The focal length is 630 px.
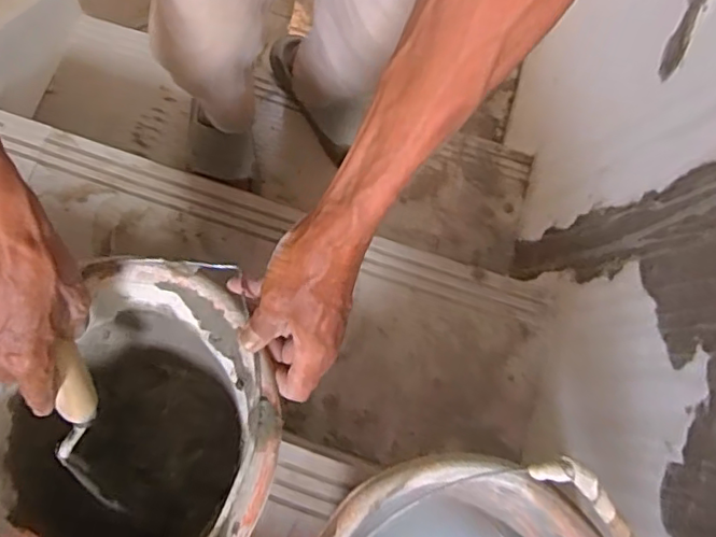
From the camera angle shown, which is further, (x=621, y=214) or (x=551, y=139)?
(x=551, y=139)

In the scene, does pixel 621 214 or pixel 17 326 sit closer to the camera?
pixel 17 326

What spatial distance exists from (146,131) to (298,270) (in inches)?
28.82

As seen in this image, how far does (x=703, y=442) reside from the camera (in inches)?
22.35

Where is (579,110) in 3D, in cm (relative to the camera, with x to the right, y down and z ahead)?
(31.2, -23.4, 95.9)

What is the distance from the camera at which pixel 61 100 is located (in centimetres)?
98.4

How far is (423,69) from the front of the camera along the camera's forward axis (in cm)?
33.3

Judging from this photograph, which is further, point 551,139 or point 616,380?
point 551,139

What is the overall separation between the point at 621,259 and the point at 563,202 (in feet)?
0.624

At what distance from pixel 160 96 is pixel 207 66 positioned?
480 mm

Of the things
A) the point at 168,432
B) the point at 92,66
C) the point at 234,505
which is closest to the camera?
the point at 234,505

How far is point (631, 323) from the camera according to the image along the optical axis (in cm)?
71.1

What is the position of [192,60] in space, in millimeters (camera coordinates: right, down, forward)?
(-161, -201, 573)

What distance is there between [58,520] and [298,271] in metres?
0.324

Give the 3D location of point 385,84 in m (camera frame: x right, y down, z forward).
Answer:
(0.014, -0.105, 0.355)

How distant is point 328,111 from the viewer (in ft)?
3.136

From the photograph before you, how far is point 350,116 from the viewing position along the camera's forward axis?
3.099 ft

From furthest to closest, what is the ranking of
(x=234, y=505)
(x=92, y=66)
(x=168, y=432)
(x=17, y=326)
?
(x=92, y=66)
(x=168, y=432)
(x=234, y=505)
(x=17, y=326)

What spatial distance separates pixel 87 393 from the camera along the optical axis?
1.459ft

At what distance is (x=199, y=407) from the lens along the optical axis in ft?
1.940

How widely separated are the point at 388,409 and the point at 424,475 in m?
0.328

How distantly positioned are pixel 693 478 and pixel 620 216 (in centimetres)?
32.0

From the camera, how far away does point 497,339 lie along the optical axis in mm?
864
